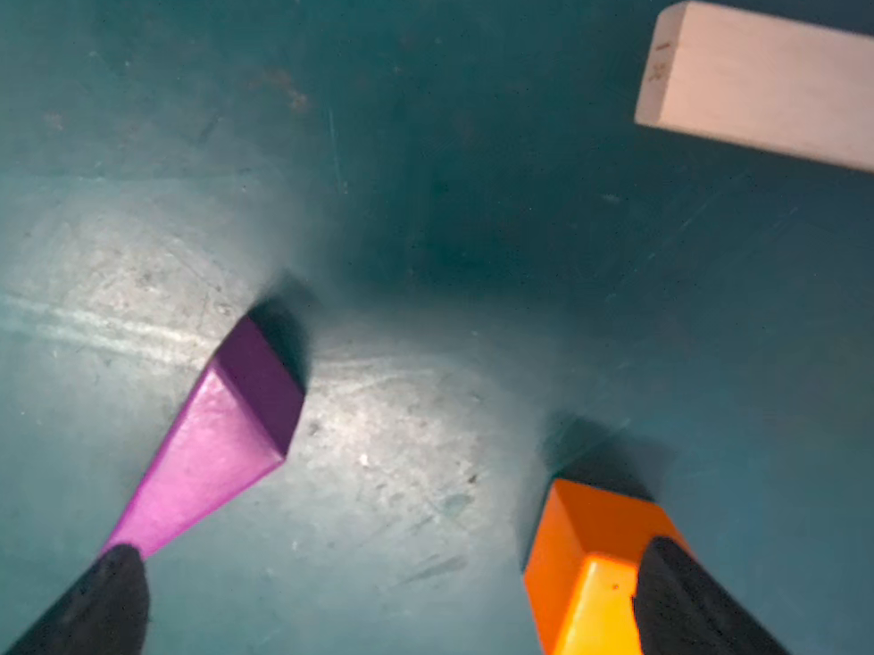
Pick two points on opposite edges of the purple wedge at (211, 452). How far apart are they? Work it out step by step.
Physical span ≈ 2.2 cm
Edges: (171, 429), (261, 480)
Span in pixels = √((261 − 171)² + (480 − 429)²) = 103 px
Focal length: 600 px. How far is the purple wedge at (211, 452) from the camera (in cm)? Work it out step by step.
Depth = focal length × physical span ÷ span in pixels = 600 × 2.2 ÷ 103 = 12.8 cm
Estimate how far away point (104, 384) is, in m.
0.155
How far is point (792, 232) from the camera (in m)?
0.148
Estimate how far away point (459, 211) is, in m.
0.148
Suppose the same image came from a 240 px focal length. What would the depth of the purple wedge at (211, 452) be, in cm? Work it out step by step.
Depth = focal length × physical span ÷ span in pixels = 240 × 2.2 ÷ 103 = 5.1 cm
